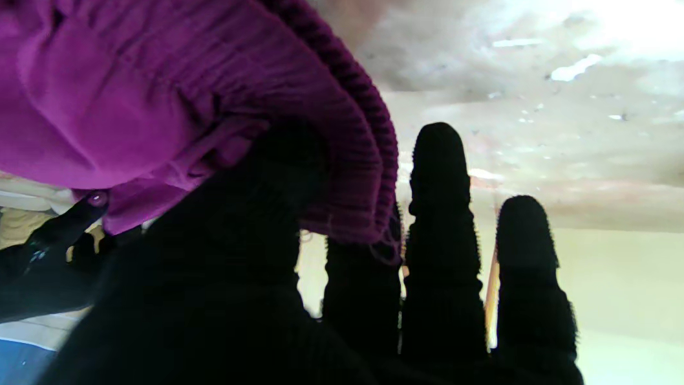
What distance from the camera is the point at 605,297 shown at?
0.419 metres

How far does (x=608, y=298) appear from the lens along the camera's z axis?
1.371 feet

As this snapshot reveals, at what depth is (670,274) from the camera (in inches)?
15.23

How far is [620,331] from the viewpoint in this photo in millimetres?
407

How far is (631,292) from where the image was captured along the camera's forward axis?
0.406 meters

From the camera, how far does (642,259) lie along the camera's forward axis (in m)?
0.401

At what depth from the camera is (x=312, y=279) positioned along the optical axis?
0.625 meters

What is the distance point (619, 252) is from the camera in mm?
413
